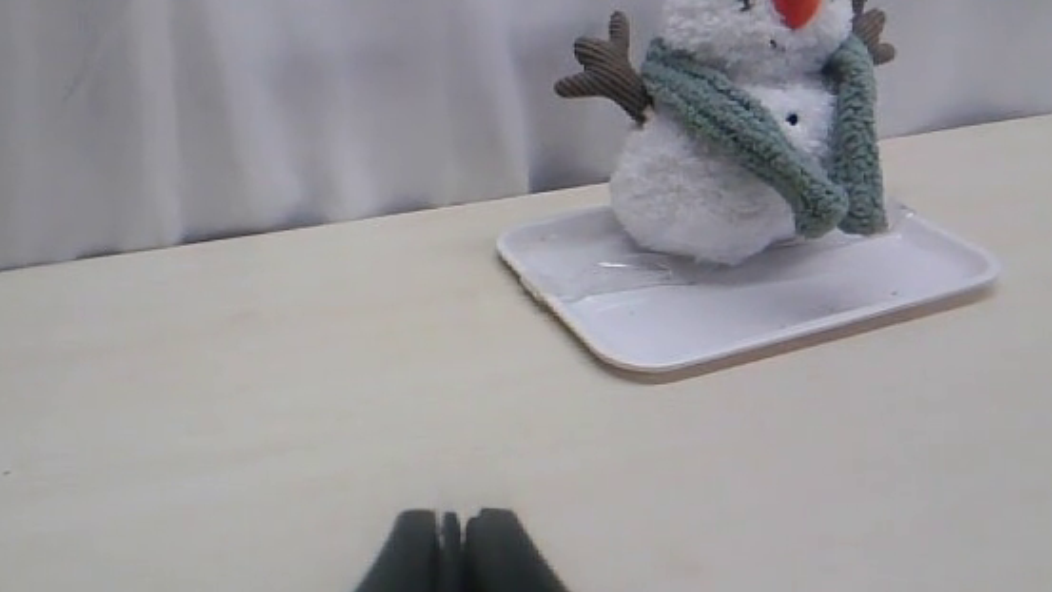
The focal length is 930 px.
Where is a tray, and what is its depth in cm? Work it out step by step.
Pixel: (651, 313)
Opposite edges: (528, 290), (984, 288)
Size in the image = sqrt((984 - 528)^2 + (290 - 288)^2) = 456 px
Real size ≈ 26.0 cm
Distance from the camera = focal length * real size / size in the image = 930 * 26.0 / 456 = 53.0 cm
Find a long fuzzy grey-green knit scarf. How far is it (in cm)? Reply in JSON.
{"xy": [841, 195], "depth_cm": 48.7}
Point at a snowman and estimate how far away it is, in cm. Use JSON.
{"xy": [748, 155], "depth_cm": 49.9}
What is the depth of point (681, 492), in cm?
41.4
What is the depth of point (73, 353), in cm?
54.5
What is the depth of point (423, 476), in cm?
43.3
